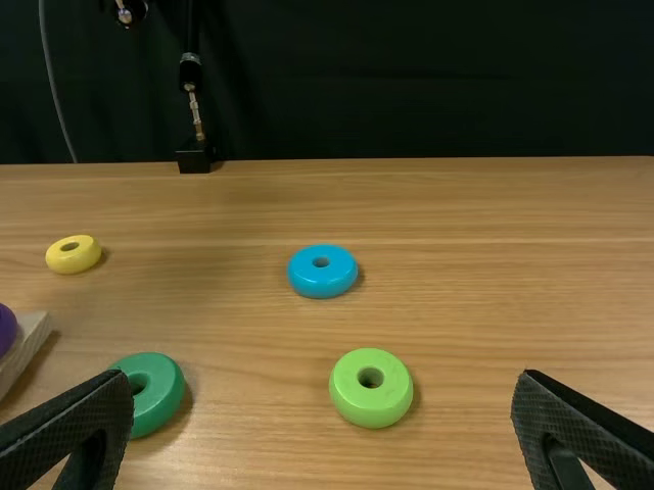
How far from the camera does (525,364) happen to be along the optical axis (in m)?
0.280

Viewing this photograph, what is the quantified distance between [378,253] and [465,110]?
0.385 metres

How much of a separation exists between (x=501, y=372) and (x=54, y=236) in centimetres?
47.6

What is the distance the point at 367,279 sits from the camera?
367 mm

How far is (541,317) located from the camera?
318mm

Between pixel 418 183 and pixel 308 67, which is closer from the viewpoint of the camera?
pixel 418 183

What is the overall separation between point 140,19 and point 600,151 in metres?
0.727

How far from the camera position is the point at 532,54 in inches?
23.57

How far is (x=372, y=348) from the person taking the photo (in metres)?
0.273

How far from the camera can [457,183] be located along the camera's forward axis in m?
0.529

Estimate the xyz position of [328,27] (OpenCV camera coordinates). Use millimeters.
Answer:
(12, -338, 605)

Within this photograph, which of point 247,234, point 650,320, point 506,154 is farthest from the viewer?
point 506,154

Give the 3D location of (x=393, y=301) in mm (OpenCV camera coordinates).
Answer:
(63, 47, 341)

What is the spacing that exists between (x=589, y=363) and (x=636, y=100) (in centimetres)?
55.5

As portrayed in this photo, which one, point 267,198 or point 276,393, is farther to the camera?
point 267,198

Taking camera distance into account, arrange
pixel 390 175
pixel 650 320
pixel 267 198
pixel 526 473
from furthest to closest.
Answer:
pixel 390 175
pixel 267 198
pixel 650 320
pixel 526 473

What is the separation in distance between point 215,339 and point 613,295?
336 millimetres

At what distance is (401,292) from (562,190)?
30.3cm

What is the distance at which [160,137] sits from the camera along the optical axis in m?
0.705

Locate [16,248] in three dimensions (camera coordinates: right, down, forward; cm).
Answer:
(-33.5, 0.2, 43.2)

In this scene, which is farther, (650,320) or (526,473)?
(650,320)

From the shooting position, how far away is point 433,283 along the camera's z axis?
1.176 ft

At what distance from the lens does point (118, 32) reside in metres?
0.622
